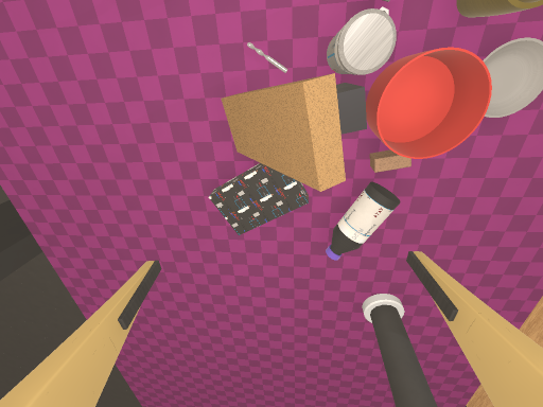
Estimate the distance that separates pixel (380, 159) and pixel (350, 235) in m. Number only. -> 0.14
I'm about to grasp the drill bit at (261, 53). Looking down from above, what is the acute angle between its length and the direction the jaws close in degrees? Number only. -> 35
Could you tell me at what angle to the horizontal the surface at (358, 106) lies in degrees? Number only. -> 0
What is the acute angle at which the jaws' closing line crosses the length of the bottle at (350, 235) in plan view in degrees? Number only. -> 60
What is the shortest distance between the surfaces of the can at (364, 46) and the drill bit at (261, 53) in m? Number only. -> 0.06
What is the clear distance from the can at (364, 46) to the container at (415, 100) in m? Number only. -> 0.03
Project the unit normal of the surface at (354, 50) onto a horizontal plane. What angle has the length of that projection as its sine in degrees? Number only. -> 0
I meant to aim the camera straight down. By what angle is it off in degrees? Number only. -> 29
